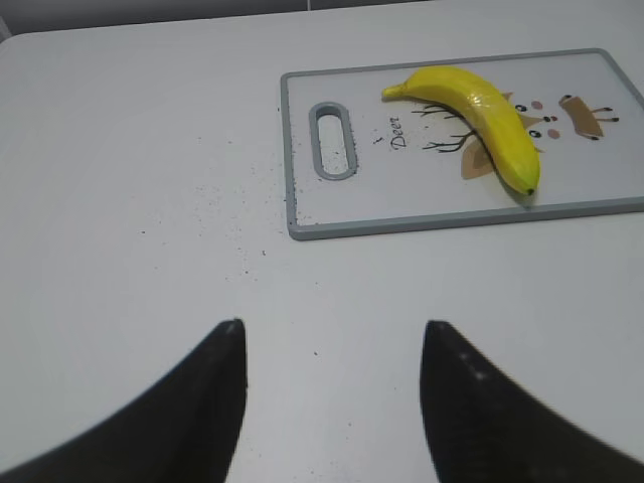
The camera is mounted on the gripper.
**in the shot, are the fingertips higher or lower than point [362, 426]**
Higher.

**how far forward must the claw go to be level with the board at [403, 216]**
294 mm.

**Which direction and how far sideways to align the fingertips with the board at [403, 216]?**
Right: 63 mm.

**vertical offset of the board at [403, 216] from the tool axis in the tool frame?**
Down: 66 mm.

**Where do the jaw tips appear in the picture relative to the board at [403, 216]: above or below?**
Below.

